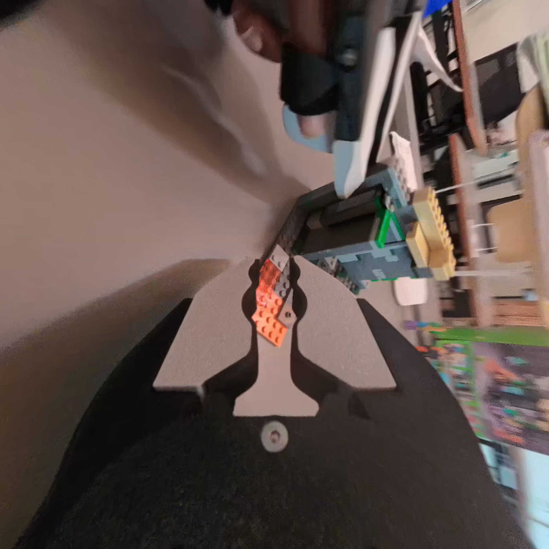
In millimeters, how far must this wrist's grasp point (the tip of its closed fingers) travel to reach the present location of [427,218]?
115

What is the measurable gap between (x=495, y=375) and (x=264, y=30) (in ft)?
1.917

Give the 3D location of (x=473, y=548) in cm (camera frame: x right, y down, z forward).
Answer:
(3.2, 4.3, 3.6)

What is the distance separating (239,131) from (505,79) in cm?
286.4

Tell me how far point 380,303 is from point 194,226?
0.272 meters

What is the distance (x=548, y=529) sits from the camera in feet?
10.691

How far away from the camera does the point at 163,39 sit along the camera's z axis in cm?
13.7

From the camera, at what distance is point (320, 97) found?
111 mm

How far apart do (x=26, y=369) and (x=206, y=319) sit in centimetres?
7.5

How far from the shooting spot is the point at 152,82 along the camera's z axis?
131mm

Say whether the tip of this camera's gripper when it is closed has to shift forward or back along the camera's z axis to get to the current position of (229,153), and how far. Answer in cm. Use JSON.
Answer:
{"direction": "forward", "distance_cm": 2.0}

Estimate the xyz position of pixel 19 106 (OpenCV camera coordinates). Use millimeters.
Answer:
(-104, -68, 94)

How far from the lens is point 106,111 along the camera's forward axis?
4.51 inches

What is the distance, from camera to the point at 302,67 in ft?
0.344

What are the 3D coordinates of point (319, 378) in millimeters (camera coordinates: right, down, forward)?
(13, 31, 68)

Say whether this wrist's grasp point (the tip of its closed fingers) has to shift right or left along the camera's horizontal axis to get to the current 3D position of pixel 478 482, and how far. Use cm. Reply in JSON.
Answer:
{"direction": "right", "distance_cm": 4.1}

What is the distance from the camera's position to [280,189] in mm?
198

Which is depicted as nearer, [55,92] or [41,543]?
[41,543]

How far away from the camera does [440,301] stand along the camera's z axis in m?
2.489

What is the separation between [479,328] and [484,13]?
5.344 meters

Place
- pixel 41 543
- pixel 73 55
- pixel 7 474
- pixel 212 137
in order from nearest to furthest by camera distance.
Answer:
pixel 41 543 → pixel 7 474 → pixel 73 55 → pixel 212 137

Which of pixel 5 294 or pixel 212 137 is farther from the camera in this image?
pixel 212 137

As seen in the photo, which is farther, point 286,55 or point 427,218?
point 427,218

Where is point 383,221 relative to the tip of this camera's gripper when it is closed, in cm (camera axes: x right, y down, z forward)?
(7.3, -2.7, 1.1)

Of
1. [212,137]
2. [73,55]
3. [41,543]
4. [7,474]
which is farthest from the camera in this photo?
[212,137]

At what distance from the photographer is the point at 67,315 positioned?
0.325ft

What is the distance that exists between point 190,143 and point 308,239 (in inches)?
4.46
